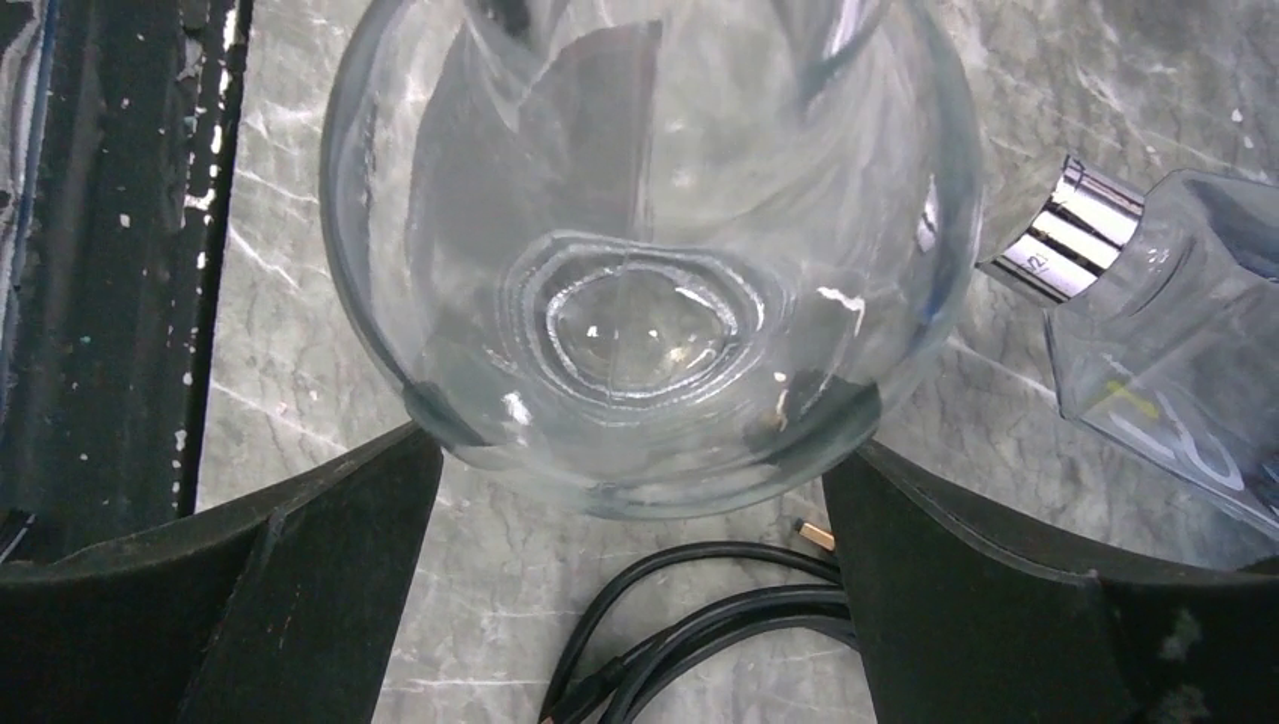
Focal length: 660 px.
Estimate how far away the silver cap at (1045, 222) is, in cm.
14.7
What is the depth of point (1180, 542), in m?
0.229
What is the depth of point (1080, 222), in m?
0.146
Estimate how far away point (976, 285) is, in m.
0.232
